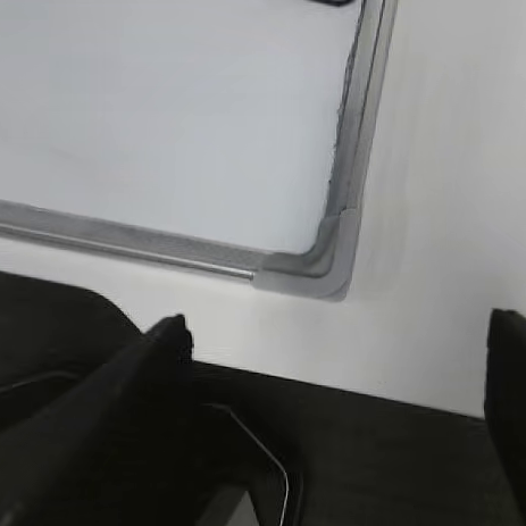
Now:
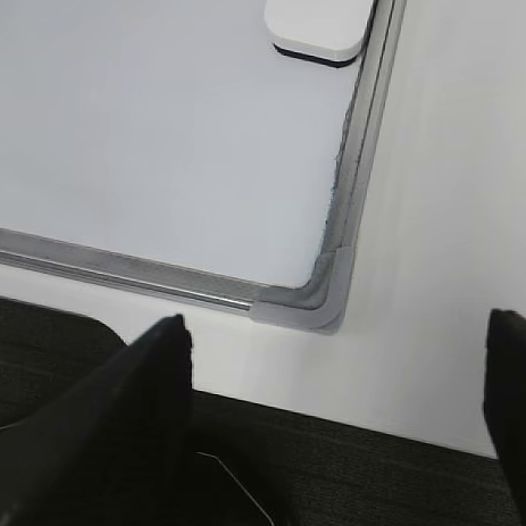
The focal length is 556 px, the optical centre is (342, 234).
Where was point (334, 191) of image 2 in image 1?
[336, 148]
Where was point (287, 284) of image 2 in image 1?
[291, 250]
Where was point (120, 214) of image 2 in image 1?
[112, 179]
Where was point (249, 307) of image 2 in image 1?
[252, 276]
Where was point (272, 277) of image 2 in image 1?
[273, 244]
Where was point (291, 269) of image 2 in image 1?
[294, 234]
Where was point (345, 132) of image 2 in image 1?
[347, 82]
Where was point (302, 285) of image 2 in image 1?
[307, 251]
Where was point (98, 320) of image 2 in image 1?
[96, 292]
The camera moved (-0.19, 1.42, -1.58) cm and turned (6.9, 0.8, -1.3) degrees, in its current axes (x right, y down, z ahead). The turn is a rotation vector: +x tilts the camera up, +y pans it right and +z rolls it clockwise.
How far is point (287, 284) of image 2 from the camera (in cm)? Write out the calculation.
Match in image 1: (291, 250)
Lens distortion: small
Without the rotation = (291, 250) rotated by (-6.9, -0.8, 1.3) degrees = (281, 316)
Parallax in y = 316 - 284 = 32 px
Pixels from centre = 316 - 234 = 82 px
Depth = (focal length × move down - pixels from centre × move ahead) / parallax = (556 × 1.42 - 82 × (-1.58)) / 32 = (789.52 - (-129.56)) / 32 = 919.08 / 32 = 28.7 cm
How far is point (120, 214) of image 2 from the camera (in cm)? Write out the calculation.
Match in image 1: (112, 179)
Lens distortion: small
Without the rotation = (112, 179) rotated by (-6.9, -0.8, 1.3) degrees = (105, 241)
Parallax in y = 241 - 214 = 27 px
Pixels from centre = 241 - 234 = 7 px
Depth = (focal length × move down - pixels from centre × move ahead) / parallax = (556 × 1.42 - 7 × (-1.58)) / 27 = (789.52 - (-11.06)) / 27 = 800.58 / 27 = 29.7 cm
